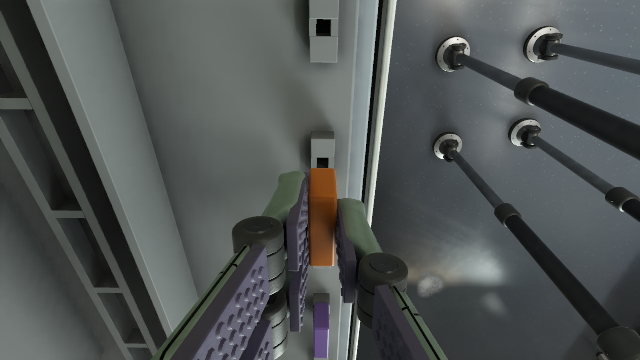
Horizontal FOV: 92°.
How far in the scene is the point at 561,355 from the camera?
172.0 cm

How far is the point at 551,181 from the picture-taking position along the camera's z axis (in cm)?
114.5

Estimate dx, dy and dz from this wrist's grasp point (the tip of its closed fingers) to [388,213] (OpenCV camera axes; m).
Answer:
(0.270, 0.109, 1.094)

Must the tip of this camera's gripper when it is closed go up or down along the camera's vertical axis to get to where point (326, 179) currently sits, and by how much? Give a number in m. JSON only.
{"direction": "up", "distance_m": 0.023}

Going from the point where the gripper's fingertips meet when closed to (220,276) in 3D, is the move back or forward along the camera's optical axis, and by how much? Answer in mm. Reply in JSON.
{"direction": "back", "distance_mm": 60}

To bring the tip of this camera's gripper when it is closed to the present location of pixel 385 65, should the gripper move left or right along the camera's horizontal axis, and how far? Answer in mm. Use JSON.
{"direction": "right", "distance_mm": 37}

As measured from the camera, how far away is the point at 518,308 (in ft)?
4.976

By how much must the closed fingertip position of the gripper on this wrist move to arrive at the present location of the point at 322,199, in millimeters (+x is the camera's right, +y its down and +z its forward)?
(0, -15, -7)

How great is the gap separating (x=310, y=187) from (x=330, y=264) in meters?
0.039

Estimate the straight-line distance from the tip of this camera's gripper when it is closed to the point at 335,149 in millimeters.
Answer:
79

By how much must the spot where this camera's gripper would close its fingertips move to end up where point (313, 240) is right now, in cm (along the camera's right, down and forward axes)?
(-0.4, 0.3, 0.4)

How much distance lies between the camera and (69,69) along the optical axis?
0.429ft

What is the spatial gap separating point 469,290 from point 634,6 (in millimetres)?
1172

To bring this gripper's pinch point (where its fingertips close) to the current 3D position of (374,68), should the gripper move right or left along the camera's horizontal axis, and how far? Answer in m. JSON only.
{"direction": "right", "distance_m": 0.033}

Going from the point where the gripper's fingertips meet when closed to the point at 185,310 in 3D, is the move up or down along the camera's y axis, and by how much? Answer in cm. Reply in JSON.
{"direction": "down", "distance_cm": 8.0}

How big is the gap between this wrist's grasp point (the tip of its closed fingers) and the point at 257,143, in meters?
0.088

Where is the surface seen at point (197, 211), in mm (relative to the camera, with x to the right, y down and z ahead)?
(-88, 23, 223)

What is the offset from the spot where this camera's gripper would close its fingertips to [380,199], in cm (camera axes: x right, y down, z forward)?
(23.1, 5.2, 106.0)

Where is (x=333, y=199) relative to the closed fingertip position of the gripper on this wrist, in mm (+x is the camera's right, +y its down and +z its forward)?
(5, -15, -7)
